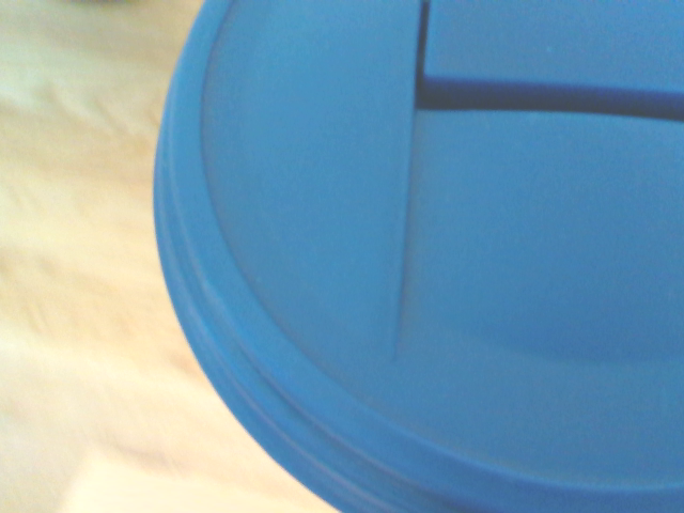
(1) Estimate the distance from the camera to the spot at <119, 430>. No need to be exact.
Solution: 14 inches
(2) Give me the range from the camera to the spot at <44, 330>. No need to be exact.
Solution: 15 inches
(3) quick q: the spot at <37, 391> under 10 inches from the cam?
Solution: No
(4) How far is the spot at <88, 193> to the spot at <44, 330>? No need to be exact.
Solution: 4 inches
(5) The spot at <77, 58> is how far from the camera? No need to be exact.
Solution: 18 inches
